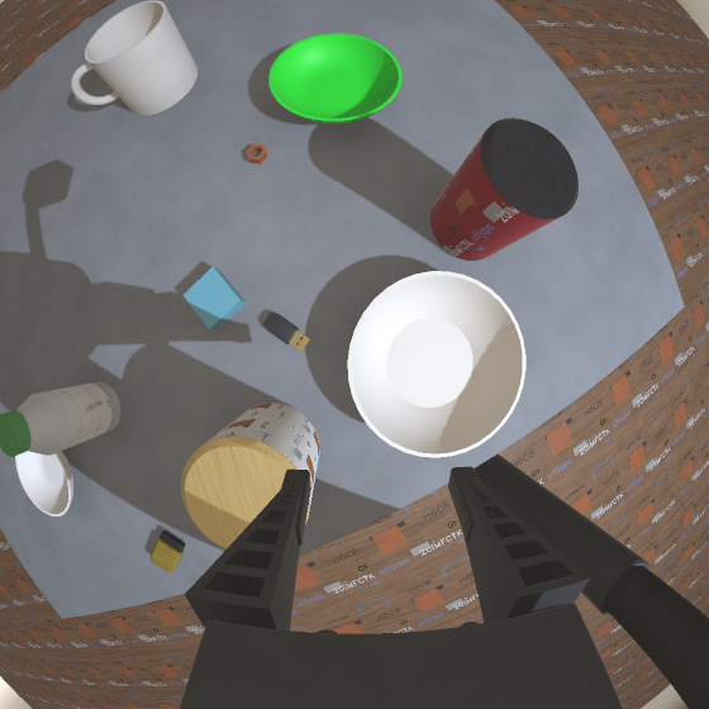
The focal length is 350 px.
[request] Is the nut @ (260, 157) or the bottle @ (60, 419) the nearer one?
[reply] The bottle
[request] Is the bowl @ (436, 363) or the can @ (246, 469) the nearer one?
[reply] The can
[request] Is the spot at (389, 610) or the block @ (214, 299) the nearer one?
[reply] The block @ (214, 299)
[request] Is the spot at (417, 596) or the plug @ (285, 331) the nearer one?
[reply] The plug @ (285, 331)
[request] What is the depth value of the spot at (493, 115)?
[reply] 27.5 centimeters
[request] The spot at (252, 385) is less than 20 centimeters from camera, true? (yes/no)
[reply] No
